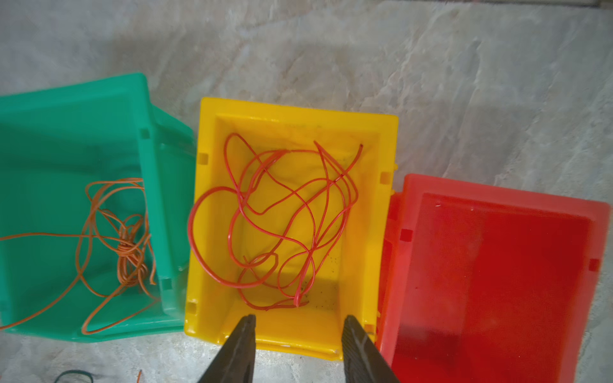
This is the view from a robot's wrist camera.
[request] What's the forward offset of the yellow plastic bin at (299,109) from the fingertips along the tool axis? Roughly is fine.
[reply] 0.08 meters.
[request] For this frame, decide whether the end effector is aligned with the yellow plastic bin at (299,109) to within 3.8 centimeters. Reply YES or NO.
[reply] NO.
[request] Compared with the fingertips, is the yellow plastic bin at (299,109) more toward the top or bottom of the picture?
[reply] Top.
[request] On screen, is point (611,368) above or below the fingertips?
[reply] Below.
